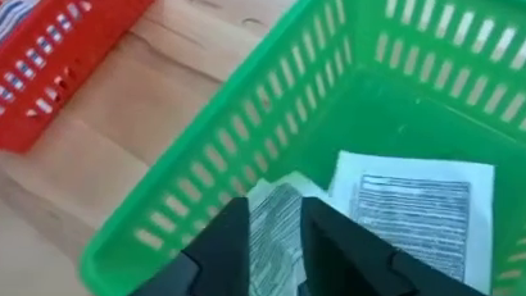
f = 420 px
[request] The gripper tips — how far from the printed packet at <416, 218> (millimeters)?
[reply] 56 mm
